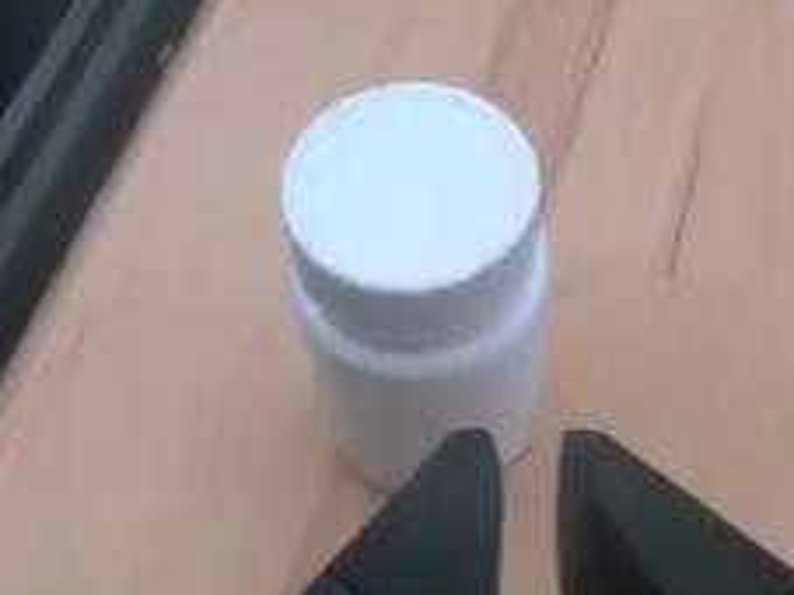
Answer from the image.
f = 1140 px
Operator: I'd like to know the width of the white cap seen at <407, 176>. Tell me briefly.
Robot: Approximately 3.5 centimetres.
Operator: What distance separates the white cap seen at <407, 176> from the camera? Tell me briefly.
Robot: Estimated at 16.2 centimetres.
